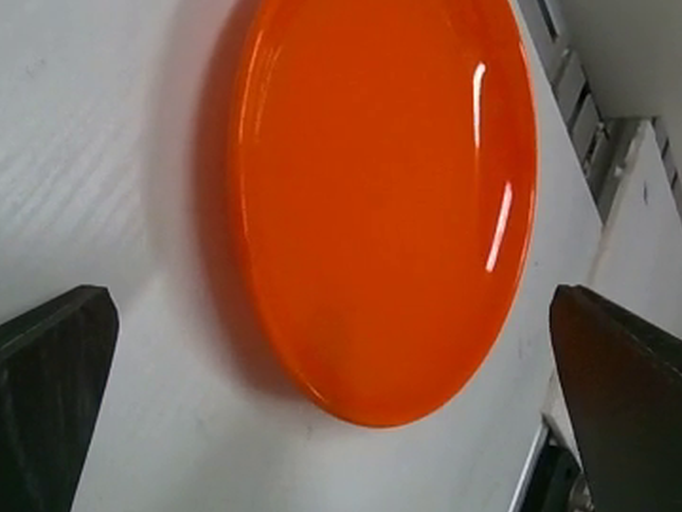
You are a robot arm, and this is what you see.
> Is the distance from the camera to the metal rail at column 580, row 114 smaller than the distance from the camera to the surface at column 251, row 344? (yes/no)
no
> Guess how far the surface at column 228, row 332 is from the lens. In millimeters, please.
Roughly 186 millimeters from the viewpoint.
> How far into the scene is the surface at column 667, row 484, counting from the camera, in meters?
0.092 meters.
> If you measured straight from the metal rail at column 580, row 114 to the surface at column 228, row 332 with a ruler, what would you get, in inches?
About 11.1 inches.
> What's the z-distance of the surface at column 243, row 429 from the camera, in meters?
Approximately 0.193 meters.
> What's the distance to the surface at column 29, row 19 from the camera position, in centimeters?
Somewhere near 13.9 centimeters.
